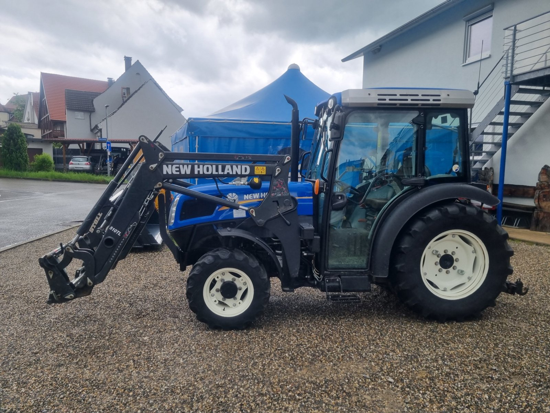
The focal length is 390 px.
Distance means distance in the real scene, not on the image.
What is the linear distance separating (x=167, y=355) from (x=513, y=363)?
262 centimetres

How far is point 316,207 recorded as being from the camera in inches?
147

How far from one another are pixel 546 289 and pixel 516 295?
1.72 ft

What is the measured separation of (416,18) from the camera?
11.7 meters

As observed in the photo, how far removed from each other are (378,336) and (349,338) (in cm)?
26

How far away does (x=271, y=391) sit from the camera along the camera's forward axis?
8.54ft

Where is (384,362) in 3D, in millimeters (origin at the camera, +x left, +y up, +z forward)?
(-831, -1176, 2965)

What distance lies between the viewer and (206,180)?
632 cm

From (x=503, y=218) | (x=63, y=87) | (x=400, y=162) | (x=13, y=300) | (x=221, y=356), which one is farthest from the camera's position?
(x=63, y=87)

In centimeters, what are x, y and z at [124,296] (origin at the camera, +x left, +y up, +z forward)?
(173, -103, 451)

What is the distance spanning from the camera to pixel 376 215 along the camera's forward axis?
12.0 feet

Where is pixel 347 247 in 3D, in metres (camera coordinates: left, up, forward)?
(-0.68, -0.39, 3.68)

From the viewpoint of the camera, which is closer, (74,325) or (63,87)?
(74,325)

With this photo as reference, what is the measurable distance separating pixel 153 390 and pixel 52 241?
6.13 meters

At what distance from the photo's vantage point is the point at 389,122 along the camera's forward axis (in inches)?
140

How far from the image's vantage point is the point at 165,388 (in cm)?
264

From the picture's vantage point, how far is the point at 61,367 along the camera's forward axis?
2924mm

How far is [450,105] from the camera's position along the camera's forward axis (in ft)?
11.4

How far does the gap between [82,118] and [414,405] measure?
1576 inches

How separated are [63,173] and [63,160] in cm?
553

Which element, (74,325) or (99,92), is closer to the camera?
(74,325)

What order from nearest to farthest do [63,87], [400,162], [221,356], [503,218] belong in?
[221,356], [400,162], [503,218], [63,87]
